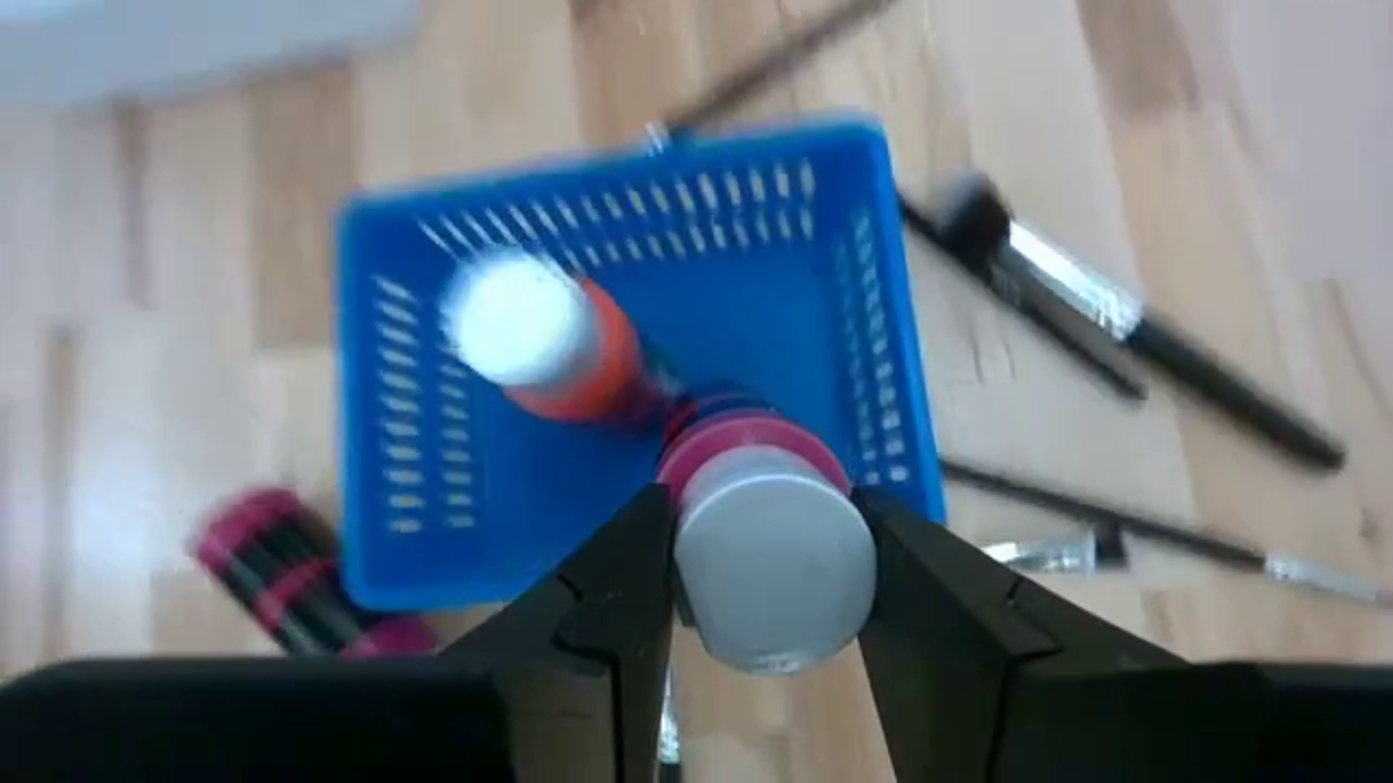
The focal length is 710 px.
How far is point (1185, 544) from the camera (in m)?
0.209
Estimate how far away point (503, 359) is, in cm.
14.0
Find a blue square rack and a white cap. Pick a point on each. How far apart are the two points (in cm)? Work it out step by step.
Blue square rack: at (732, 231), depth ≈ 22.5 cm
White cap: at (514, 305), depth ≈ 14.1 cm
Gap in the image plane ≈ 5.9 cm
Depth gap = 22.5 - 14.1 = 8.4 cm
Total distance = √(gap in the image plane² + depth gap²) = √(5.9² + 8.4²) = 10.3 cm
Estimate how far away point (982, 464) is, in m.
0.223
